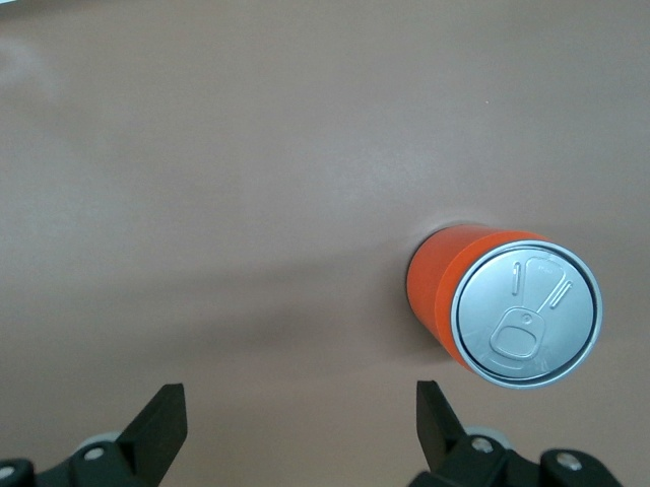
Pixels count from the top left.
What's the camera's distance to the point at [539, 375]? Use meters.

About 0.433 meters.

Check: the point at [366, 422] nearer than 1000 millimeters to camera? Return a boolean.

true

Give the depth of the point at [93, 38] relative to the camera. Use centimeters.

It's about 59.5 centimeters away.

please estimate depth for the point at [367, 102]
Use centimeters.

Roughly 60.3 centimeters.

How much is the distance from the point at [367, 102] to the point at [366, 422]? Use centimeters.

That's roughly 51.7 centimeters.

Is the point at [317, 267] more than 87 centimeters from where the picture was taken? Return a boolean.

false

